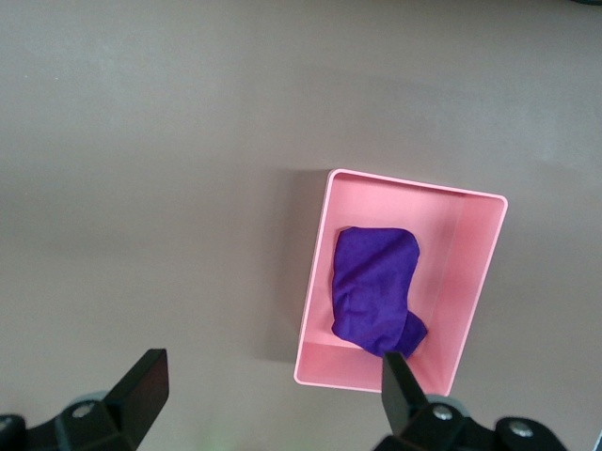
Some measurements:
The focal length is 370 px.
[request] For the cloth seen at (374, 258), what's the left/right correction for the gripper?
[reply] Estimate: 5.1in to the right.
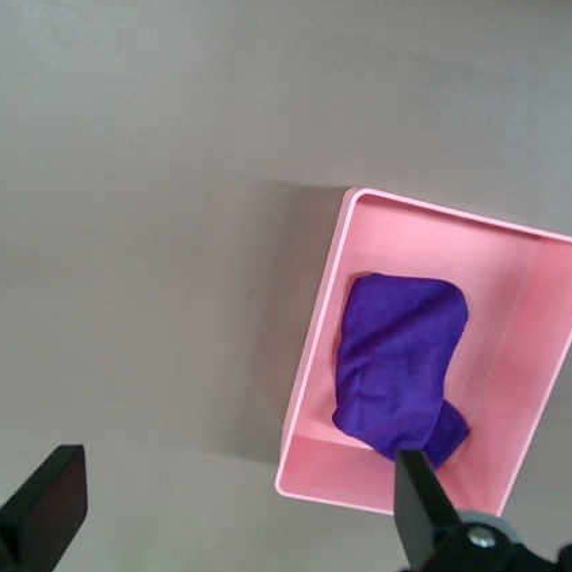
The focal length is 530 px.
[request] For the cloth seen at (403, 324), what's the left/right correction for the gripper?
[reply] Estimate: 5.8in to the right.
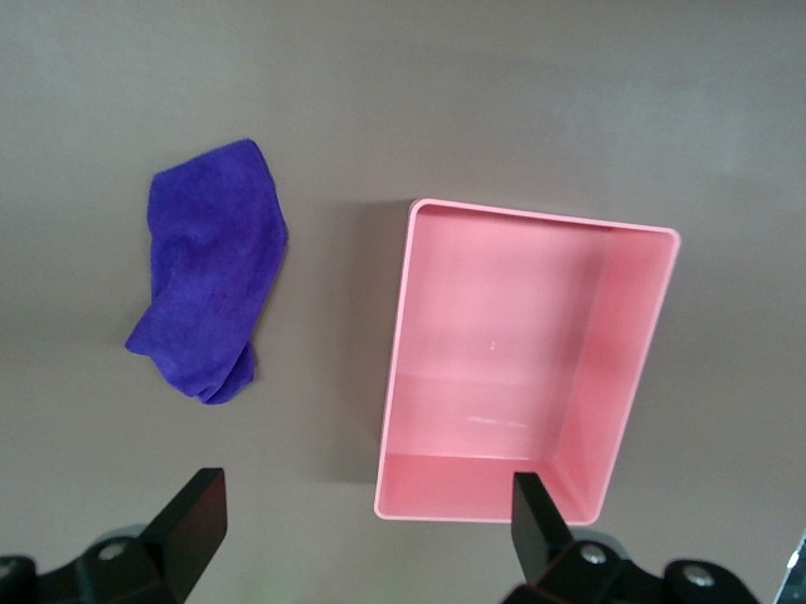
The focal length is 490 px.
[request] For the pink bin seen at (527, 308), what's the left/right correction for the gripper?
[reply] Estimate: 5.8in to the right.
